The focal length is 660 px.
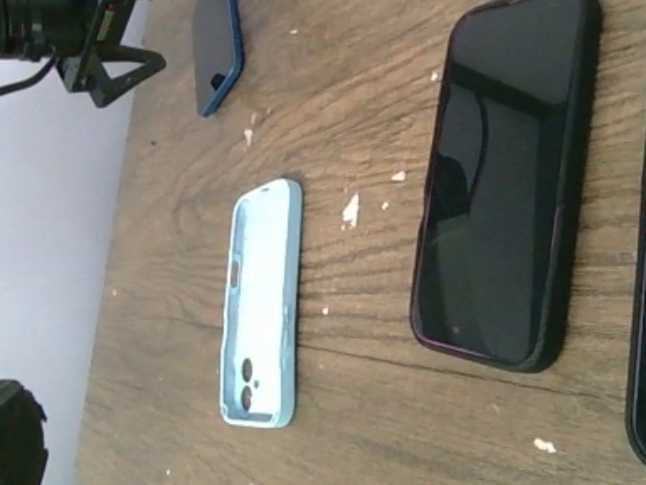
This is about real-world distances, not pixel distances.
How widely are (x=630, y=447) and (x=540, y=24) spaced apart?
15.7 centimetres

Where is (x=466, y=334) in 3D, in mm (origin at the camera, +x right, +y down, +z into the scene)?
(58, 36, 265)

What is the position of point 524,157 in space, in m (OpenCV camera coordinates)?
(0.078, -0.033, 0.251)

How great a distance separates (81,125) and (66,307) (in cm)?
22.8

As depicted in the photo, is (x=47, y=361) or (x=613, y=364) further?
(x=47, y=361)

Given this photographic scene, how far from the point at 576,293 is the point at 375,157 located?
14.8 centimetres

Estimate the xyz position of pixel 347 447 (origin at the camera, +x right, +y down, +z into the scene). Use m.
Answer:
(0.013, 0.103, 0.342)

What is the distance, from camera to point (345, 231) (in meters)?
0.37

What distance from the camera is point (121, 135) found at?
0.86m

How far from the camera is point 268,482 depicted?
40.1 cm

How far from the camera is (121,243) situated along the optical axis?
29.24 inches

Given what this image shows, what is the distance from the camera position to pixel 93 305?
0.83m

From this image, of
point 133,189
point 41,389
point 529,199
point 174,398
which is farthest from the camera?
point 41,389

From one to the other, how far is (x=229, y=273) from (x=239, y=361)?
2.34 inches

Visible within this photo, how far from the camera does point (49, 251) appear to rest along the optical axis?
0.81 meters

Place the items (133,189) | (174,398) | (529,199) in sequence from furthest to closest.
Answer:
(133,189), (174,398), (529,199)

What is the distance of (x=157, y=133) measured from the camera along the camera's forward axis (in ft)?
2.29

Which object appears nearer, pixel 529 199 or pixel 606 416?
pixel 606 416

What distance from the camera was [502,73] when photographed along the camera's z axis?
0.27 metres

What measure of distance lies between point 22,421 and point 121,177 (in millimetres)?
730

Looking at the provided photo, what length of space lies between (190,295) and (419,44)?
30.3 cm

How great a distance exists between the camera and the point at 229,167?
52.1 centimetres

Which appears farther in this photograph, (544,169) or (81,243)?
(81,243)
